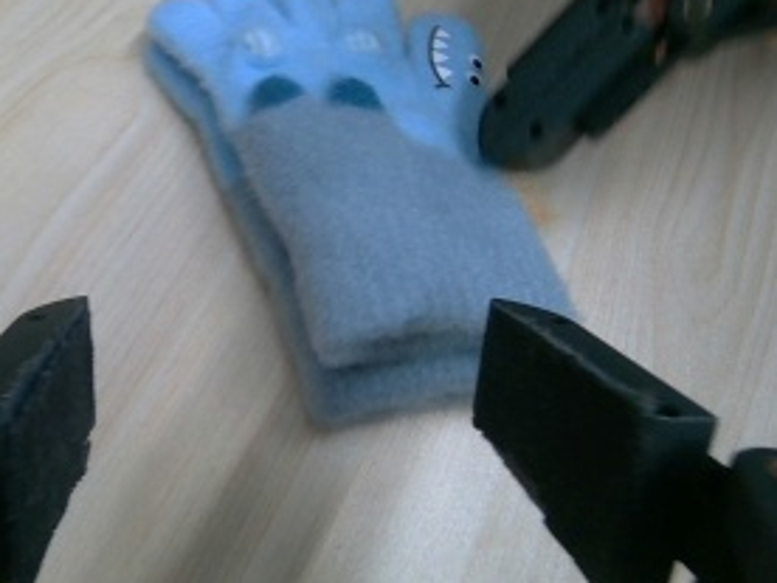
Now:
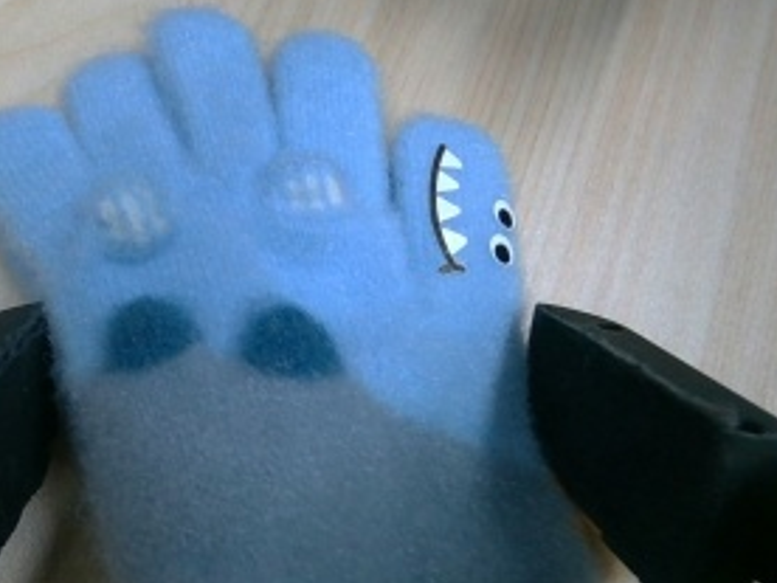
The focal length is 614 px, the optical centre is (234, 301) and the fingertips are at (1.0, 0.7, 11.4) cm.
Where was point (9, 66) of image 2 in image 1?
out of view
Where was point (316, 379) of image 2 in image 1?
[371, 109]
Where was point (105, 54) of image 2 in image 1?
out of view
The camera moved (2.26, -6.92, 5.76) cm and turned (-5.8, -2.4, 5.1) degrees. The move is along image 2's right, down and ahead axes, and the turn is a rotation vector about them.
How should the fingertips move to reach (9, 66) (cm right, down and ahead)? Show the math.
In image 1: out of view, so can't triangulate
Depth ≈ 12.5 cm
Right of the camera = (x - centre x) * depth / focal length = (9 - 234) * 12.5 / 614 = -4.6 cm
Down from the camera = (y - centre y) * depth / focal length = (66 - 301) * 12.5 / 614 = -4.8 cm
Offset = (right, down, depth) - fingertips = (-4.6, -4.8, 12.5) - (1.0, 0.7, 11.4) = (-5.6, -5.5, 1.1) cm
Between the fingers? no
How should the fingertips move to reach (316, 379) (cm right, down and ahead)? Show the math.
In image 1: (371, 109)
Lens distortion: small
With the camera's turn undone = (371, 109) rotated by (5.8, 2.4, -5.1) degrees = (383, 23)
Shift in y = 23 - 379 = -356 px
Pixels from centre = 23 - 301 = -278 px
Depth = (focal length * move down - pixels from centre * move ahead) / shift = (614 * (-6.92) - (-278) * 5.76) / (-356) = (-4248.88 - (-1601.28)) / (-356) = -2647.6 / (-356) = 7.4 cm
Right of the camera = (x - centre x) * depth / focal length = (316 - 234) * 7.4 / 614 = 1.0 cm
Down from the camera = (y - centre y) * depth / focal length = (379 - 301) * 7.4 / 614 = 0.9 cm
Offset = (right, down, depth) - fingertips = (1.0, 0.9, 7.4) - (1.0, 0.7, 11.4) = (0.0, 0.2, -4.0) cm
Between the fingers? maybe
